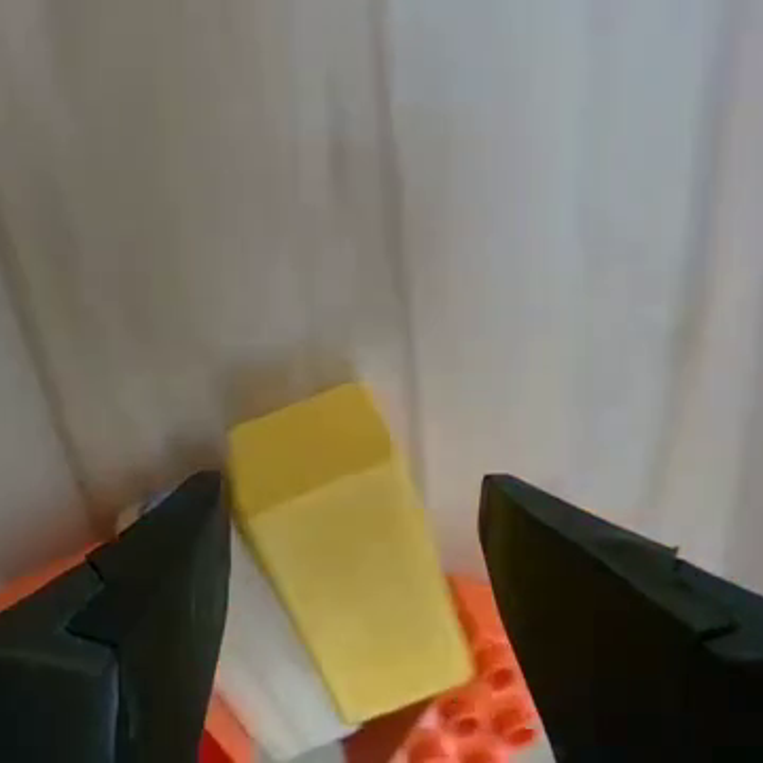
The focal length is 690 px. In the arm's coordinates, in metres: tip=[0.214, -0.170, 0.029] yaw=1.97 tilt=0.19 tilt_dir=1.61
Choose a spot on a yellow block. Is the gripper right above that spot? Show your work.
Yellow block: at (331, 539)
Going straight down, the gripper lands at: (342, 451)
Offset right in the picture ≈ -0.003 m
Offset up in the picture ≈ -0.015 m
Picture right, in the arm's axes = (cos(yaw), sin(yaw)) = (cos(1.97), sin(1.97)) = (-0.389, 0.921)
Picture up, in the arm's axes = (-sin(yaw), cos(yaw)) = (-0.921, -0.389)
Move = offset right × picture right + offset up × picture up = -0.003 × (-0.389, 0.921) + (-0.015) × (-0.921, -0.389) = (0.015, 0.003) m
Target = tip + move = (0.214, -0.170) + (0.015, 0.003) = (0.229, -0.167) m
Length of the move = √(0.015² + 0.003²) = 0.015 m
Lined up (within 0.02 m)? 0.015 < 0.02, so yes
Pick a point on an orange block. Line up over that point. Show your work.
Orange block: at (480, 711)
Going straight down, the gripper lands at: (342, 451)
Offset right in the picture ≈ 0.038 m
Offset up in the picture ≈ -0.079 m
Picture right, in the arm's axes = (cos(yaw), sin(yaw)) = (cos(1.97), sin(1.97)) = (-0.389, 0.921)
Picture up, in the arm's axes = (-sin(yaw), cos(yaw)) = (-0.921, -0.389)
Move = offset right × picture right + offset up × picture up = 0.038 × (-0.389, 0.921) + (-0.079) × (-0.921, -0.389) = (0.058, 0.066) m
Target = tip + move = (0.214, -0.170) + (0.058, 0.066) = (0.272, -0.104) m
Length of the move = √(0.058² + 0.066²) = 0.088 m
Already lined up (within 0.02 m)? 0.088 ≥ 0.02, so no
